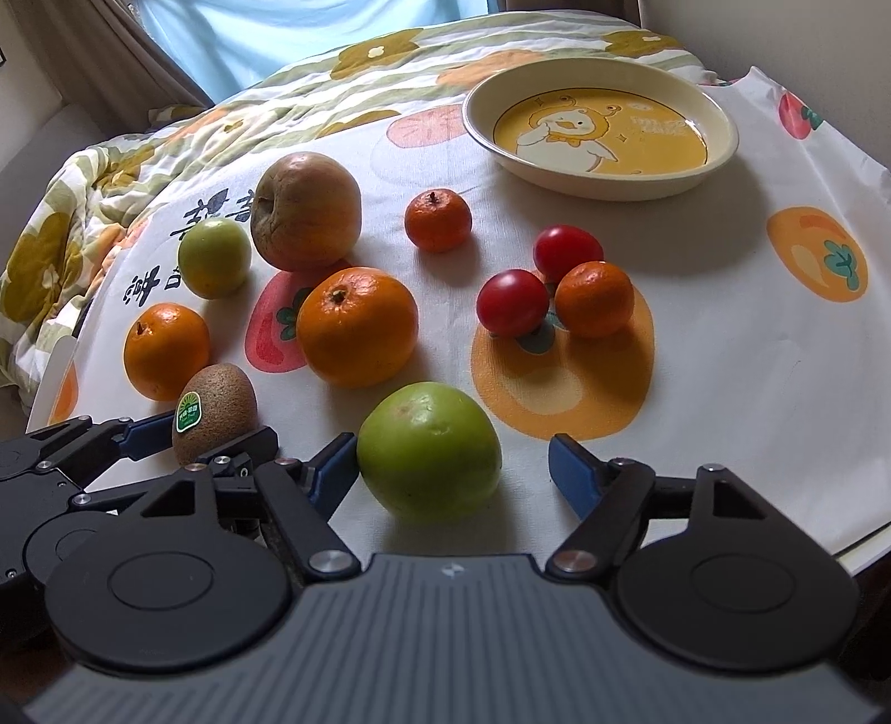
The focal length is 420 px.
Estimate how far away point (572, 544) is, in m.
0.062
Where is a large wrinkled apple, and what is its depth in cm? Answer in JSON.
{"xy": [307, 199], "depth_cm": 20.4}
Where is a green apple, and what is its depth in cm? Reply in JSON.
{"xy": [215, 250], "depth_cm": 23.4}
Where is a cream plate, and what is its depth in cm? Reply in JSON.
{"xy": [605, 129], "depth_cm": 27.2}
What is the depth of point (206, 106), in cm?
130.5
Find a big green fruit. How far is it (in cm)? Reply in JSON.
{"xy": [428, 451], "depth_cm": 11.6}
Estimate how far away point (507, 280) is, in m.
0.189
